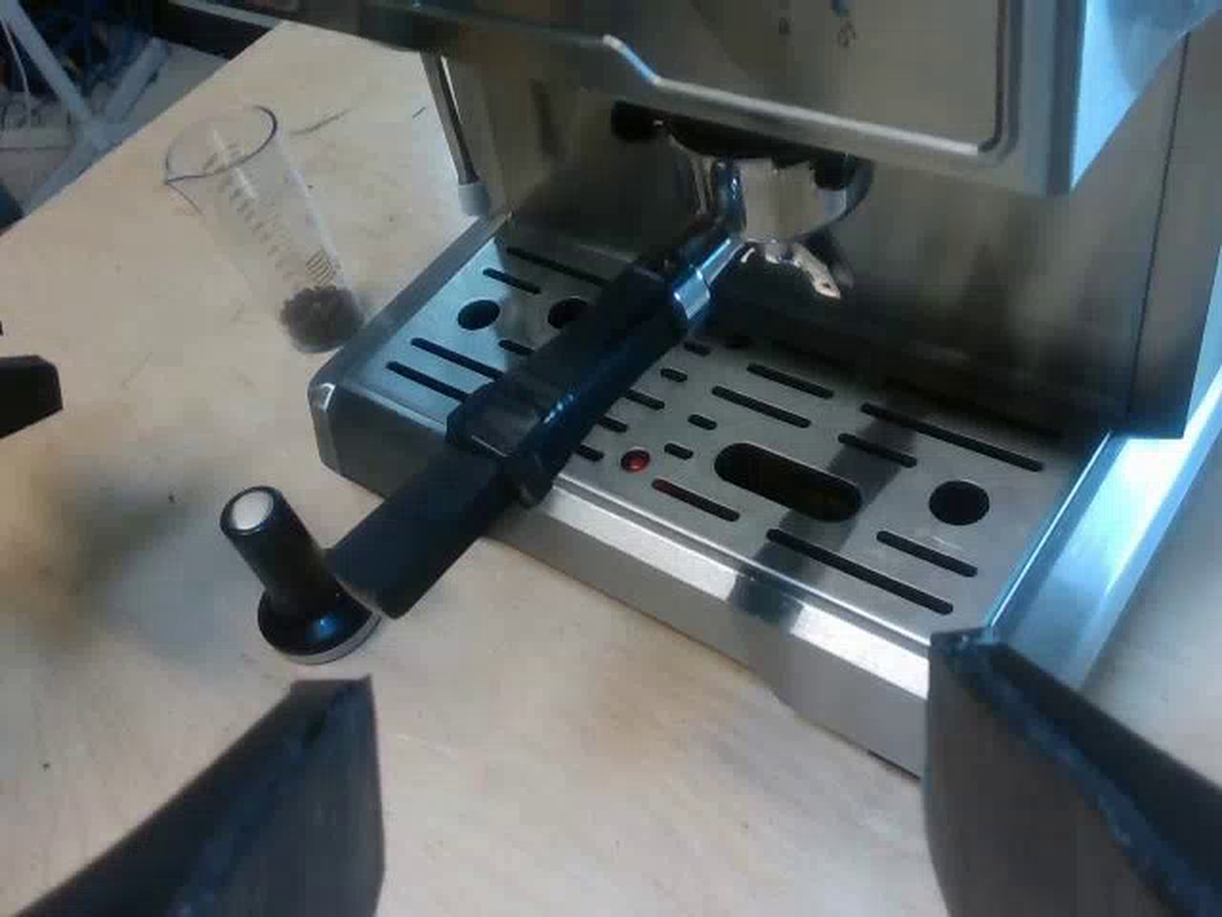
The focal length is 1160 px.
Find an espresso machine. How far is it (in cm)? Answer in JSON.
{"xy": [821, 115], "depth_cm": 23.5}
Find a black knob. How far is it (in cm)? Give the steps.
Location: (287, 562)
Edges: (225, 504), (343, 655)
Span in the image = √((343 - 225)² + (655 - 504)²) = 192 px
Real span ≈ 7.6 cm
Depth = focal length · real span / span in the image = 1160 · 7.6 / 192 = 45.9 cm
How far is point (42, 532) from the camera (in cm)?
55.6
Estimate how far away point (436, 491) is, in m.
0.297
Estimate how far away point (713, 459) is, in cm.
42.7
